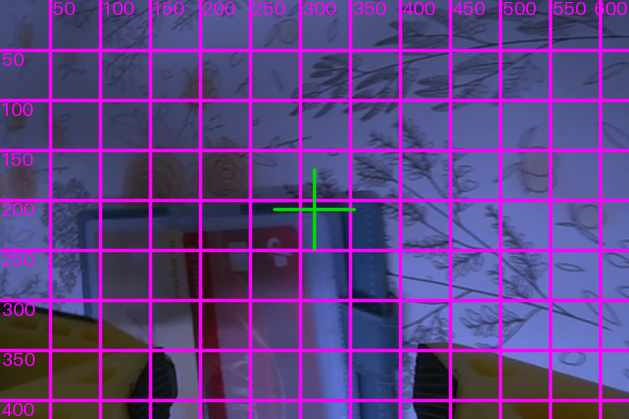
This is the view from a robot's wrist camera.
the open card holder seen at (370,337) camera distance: 17.9 cm
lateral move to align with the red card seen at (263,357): left 0.9 cm
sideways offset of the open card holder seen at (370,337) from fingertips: right 2.7 cm
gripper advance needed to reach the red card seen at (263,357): 8.2 cm
